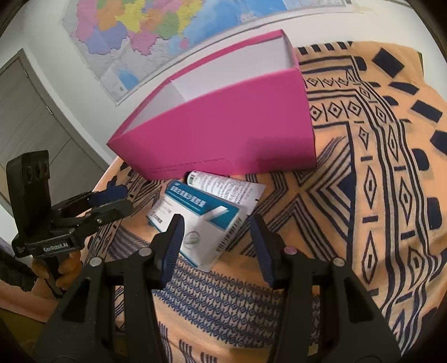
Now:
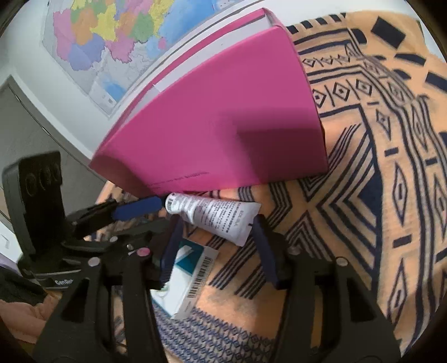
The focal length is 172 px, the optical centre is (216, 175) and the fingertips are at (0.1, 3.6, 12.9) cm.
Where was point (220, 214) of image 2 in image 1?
[234, 190]
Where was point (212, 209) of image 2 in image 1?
[228, 185]
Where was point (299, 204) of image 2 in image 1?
[294, 188]
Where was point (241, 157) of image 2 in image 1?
[250, 154]
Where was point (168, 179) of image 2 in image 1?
[187, 163]
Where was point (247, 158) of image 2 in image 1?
[255, 156]
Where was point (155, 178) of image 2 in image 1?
[175, 160]
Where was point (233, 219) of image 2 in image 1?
[244, 194]
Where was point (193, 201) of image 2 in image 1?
[212, 178]
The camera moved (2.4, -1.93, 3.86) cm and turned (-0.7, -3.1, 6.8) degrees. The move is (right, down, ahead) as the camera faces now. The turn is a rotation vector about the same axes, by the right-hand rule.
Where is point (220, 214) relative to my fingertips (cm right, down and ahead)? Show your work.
Match in image 1: (234, 190)
Lens distortion: small
Without the rotation = (234, 190) rotated by (0.7, 3.1, -6.8) degrees = (245, 185)
Parallax in y = 185 - 214 = -29 px
Pixels from centre = 185 - 175 = 10 px
Depth = (focal length * move down - pixels from centre * move ahead) / parallax = (172 * (-1.93) - 10 * 3.86) / (-29) = (-331.96 - 38.6) / (-29) = -370.56 / (-29) = 12.8 cm
Right of the camera = (x - centre x) * depth / focal length = (220 - 216) * 12.8 / 172 = 0.3 cm
Down from the camera = (y - centre y) * depth / focal length = (214 - 175) * 12.8 / 172 = 2.9 cm
From the fingertips = (right, down, depth) - fingertips = (0.3, 2.9, 12.8) - (0.1, 3.6, 12.9) = (0.2, -0.7, -0.1) cm
Would closing now pinch that exact spot? yes
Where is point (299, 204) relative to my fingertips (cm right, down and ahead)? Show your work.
Match in image 1: (294, 188)
Lens distortion: small
Without the rotation = (294, 188) rotated by (0.7, 3.1, -6.8) degrees = (306, 176)
Parallax in y = 176 - 204 = -28 px
Pixels from centre = 176 - 175 = 1 px
Depth = (focal length * move down - pixels from centre * move ahead) / parallax = (172 * (-1.93) - 1 * 3.86) / (-28) = (-331.96 - 3.86) / (-28) = -335.82 / (-28) = 12.0 cm
Right of the camera ~ 6.4 cm
Down from the camera ~ 2.2 cm
From the fingertips = (right, down, depth) - fingertips = (6.4, 2.2, 12.0) - (0.1, 3.6, 12.9) = (6.3, -1.4, -0.9) cm
Would closing now pinch that exact spot? no
